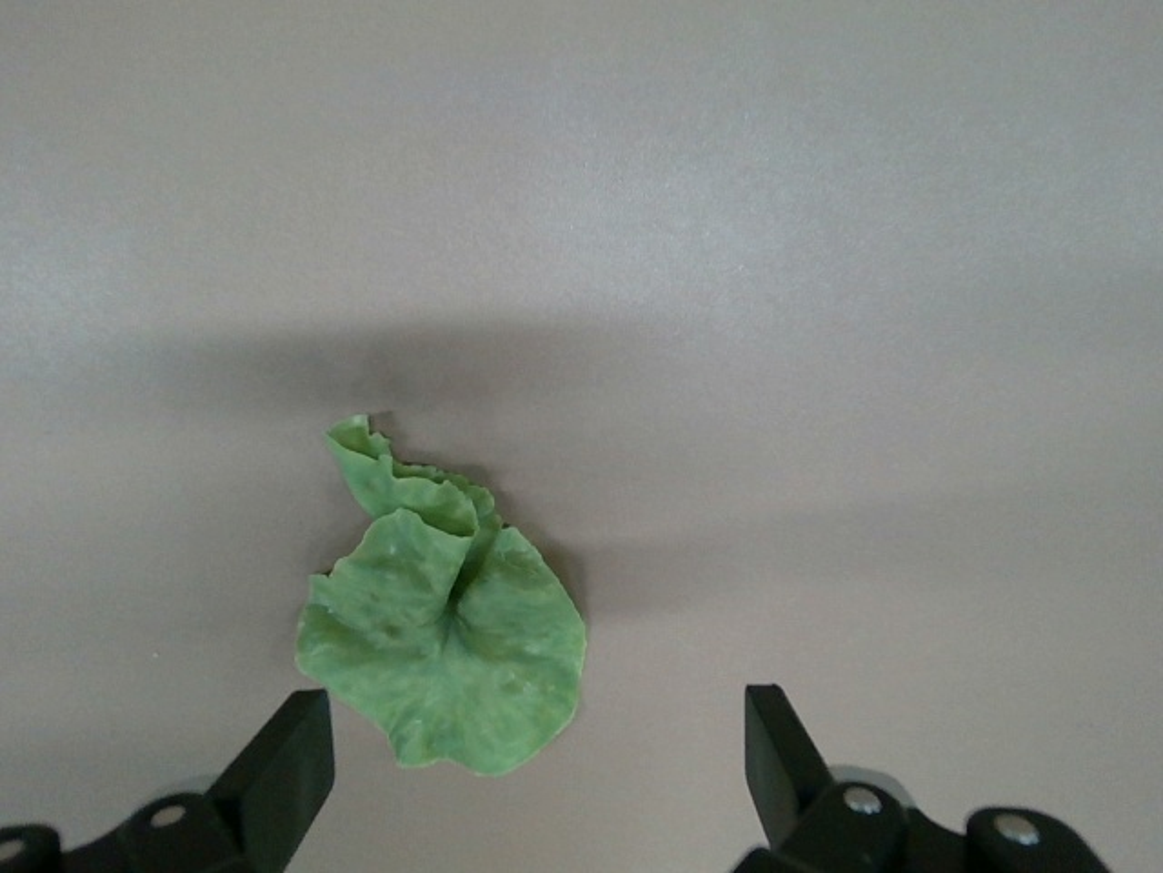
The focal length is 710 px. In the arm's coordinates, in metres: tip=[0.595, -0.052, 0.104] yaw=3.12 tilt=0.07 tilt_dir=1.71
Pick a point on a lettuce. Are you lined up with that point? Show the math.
Lettuce: at (446, 626)
Where the gripper would land: (551, 543)
Error right in the image ≈ -0.038 m
Error up in the image ≈ -0.025 m
Image right, in the arm's axes = (cos(yaw), sin(yaw)) = (cos(3.12), sin(3.12)) = (-1.000, 0.022)
Image up, in the arm's axes = (-sin(yaw), cos(yaw)) = (-0.022, -1.000)
Move = error right * image right + error up * image up = -0.038 * (-1.000, 0.022) + (-0.025) * (-0.022, -1.000) = (0.039, 0.024) m
Target = tip + move = (0.595, -0.052) + (0.039, 0.024) = (0.634, -0.028) m
Distance to move = sqrt(0.039^2 + 0.024^2) = 0.046 m
Lined up (within 0.02 m)? 0.046 >= 0.02, so no
